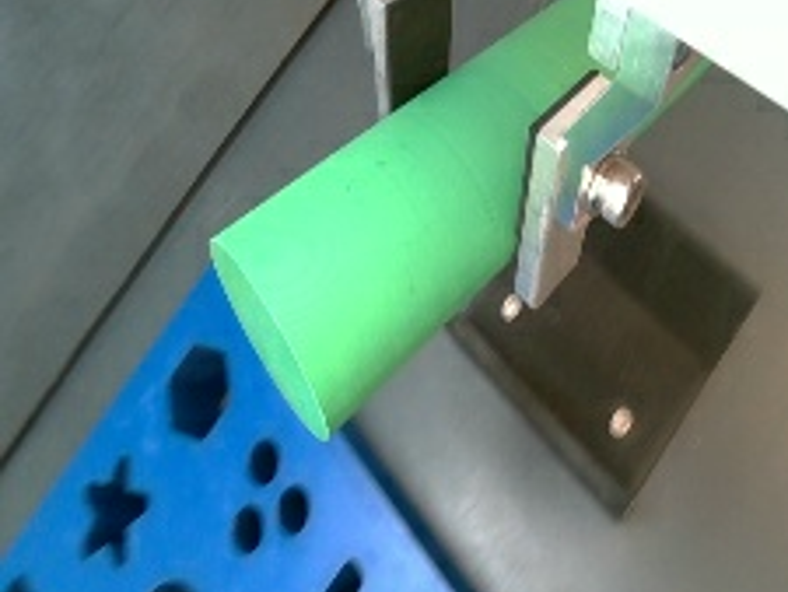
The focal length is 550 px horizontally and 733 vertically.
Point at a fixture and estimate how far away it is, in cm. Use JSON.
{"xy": [632, 355], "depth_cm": 29.4}
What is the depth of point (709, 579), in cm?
26.8
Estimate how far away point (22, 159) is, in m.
0.359
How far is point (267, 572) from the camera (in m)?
0.274
